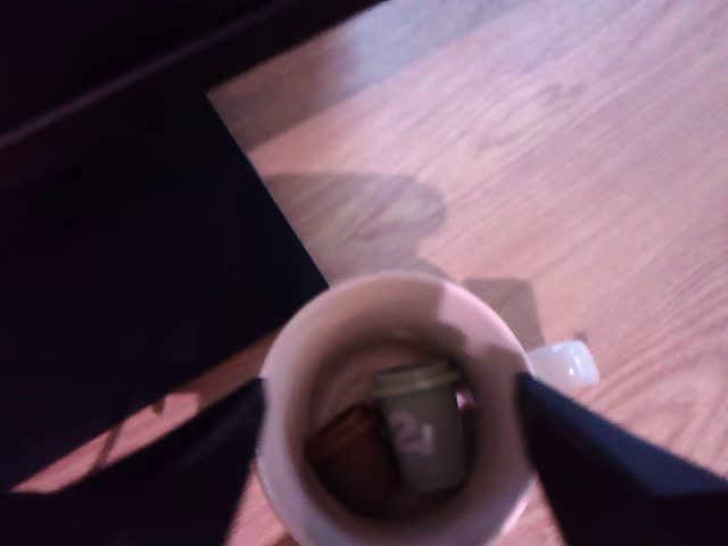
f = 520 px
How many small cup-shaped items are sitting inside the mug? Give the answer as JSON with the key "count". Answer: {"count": 2}
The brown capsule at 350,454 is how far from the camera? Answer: 17.5cm
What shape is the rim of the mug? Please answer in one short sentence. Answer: The rim of the mug is round.
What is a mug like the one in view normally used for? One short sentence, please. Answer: It is normally used for drinking hot drinks such as coffee or tea.
